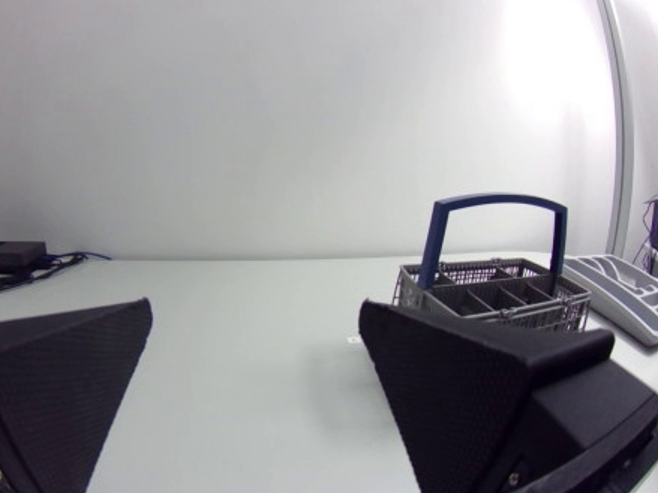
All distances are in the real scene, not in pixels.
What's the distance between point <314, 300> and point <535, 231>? 84.6 centimetres.
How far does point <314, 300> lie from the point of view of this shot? 58.8 centimetres.
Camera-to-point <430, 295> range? 32.9 centimetres.
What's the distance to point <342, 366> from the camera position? 40.3 centimetres.
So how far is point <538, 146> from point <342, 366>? 95.8 centimetres.
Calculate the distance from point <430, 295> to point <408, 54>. 67.8 centimetres.
